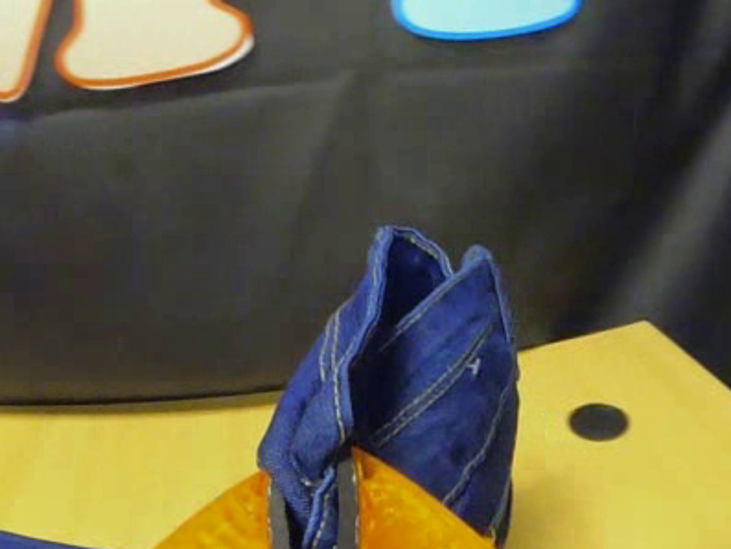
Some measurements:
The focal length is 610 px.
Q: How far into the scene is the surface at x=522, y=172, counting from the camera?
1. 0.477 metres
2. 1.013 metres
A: 1.
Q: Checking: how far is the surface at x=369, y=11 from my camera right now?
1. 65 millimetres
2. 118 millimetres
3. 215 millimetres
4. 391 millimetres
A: 4.
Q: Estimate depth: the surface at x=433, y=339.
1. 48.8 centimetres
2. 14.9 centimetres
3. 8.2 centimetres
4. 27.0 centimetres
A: 2.
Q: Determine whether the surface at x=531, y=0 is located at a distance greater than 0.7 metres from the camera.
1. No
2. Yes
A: 1.
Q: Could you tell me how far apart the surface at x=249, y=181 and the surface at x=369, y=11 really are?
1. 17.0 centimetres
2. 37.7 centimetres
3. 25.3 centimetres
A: 1.
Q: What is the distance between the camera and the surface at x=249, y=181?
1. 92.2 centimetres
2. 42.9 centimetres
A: 2.
